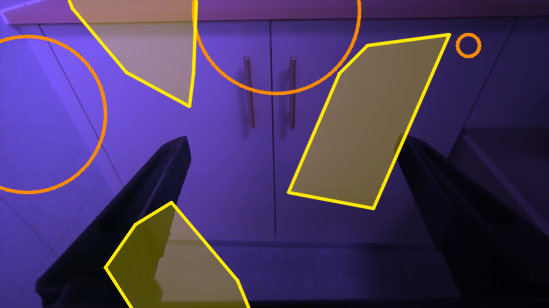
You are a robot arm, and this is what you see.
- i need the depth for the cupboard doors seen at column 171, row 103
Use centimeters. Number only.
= 56.3
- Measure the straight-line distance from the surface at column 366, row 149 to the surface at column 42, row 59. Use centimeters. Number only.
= 66.8
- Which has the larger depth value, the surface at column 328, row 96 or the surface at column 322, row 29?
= surface at column 328, row 96
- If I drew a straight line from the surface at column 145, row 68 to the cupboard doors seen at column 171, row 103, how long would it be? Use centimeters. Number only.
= 7.9
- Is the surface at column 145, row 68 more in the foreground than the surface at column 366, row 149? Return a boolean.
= true
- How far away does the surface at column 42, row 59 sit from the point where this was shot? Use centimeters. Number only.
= 51.9
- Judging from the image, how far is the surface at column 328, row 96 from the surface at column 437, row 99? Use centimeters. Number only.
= 21.1
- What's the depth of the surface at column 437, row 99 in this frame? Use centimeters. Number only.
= 54.1
